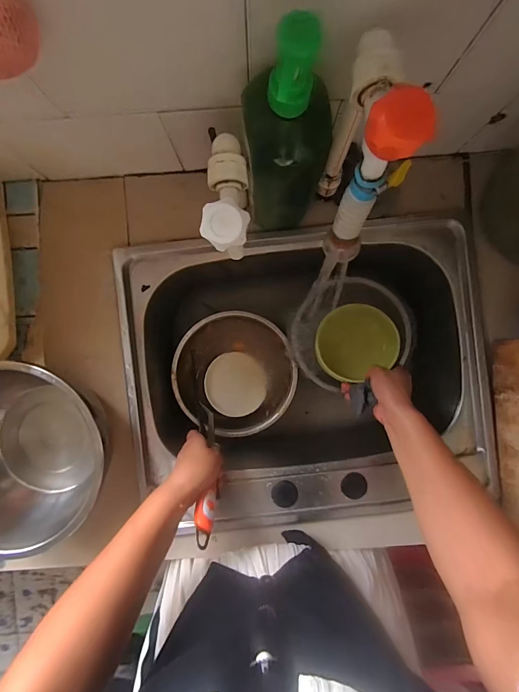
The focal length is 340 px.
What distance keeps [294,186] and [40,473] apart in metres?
0.54

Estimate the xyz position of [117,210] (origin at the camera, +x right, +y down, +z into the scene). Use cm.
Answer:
(-20.9, -19.8, 50.4)

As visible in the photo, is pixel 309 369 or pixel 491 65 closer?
pixel 491 65

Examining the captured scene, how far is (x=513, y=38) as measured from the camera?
0.36 metres

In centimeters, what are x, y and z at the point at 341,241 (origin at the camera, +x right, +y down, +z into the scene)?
(8.7, -11.1, 36.4)

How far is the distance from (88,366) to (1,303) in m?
0.14

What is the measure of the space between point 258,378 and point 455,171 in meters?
0.45

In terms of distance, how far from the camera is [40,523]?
1.397 feet

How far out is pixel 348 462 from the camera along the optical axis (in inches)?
20.25

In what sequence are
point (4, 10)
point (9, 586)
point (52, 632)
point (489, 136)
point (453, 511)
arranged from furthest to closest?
point (9, 586)
point (489, 136)
point (453, 511)
point (52, 632)
point (4, 10)

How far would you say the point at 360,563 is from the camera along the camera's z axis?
0.47 metres

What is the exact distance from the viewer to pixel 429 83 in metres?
0.35

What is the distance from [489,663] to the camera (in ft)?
0.86

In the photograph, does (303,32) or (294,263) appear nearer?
(303,32)

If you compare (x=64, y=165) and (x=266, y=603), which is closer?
(x=266, y=603)

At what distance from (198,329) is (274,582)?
0.38 metres

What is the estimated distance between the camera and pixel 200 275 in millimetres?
595

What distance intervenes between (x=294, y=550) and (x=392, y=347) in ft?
1.06

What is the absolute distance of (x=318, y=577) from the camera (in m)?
0.39

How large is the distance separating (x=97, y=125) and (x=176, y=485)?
1.601 feet

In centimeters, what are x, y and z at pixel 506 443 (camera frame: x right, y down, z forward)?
(34.9, 13.7, 48.4)

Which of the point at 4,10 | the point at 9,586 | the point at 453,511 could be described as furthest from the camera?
the point at 9,586

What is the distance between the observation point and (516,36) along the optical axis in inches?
14.11
